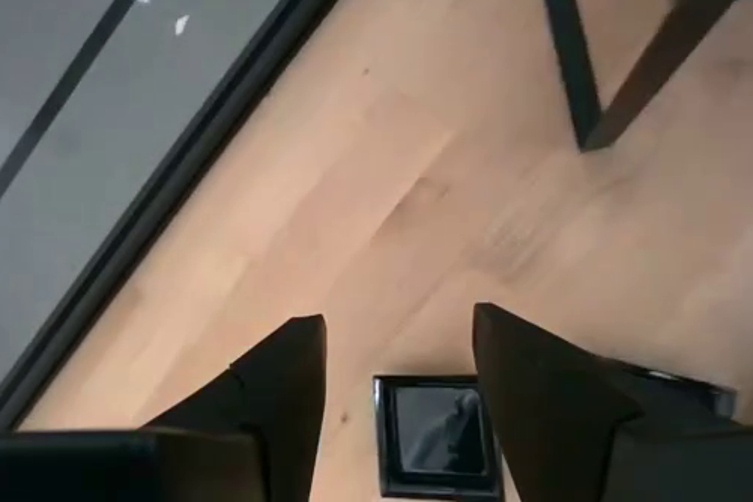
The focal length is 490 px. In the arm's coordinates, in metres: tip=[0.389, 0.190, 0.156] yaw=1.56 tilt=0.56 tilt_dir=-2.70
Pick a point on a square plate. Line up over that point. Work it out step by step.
Square plate: at (433, 430)
Going straight down, the gripper lands at: (447, 313)
Error right in the picture ~ -0.007 m
Error up in the picture ~ -0.058 m
Picture right, in the arm's axes = (cos(yaw), sin(yaw)) = (cos(1.56), sin(1.56)) = (0.011, 1.000)
Picture up, in the arm's axes = (-sin(yaw), cos(yaw)) = (-1.000, 0.011)
Move = error right * picture right + error up * picture up = -0.007 * (0.011, 1.000) + (-0.058) * (-1.000, 0.011) = (0.058, -0.008) m
Target = tip + move = (0.389, 0.190) + (0.058, -0.008) = (0.447, 0.182) m
Length of the move = sqrt(0.058**2 + (-0.008)**2) = 0.059 m
Lined up already (within 0.02 m)? 0.059 >= 0.02, so no
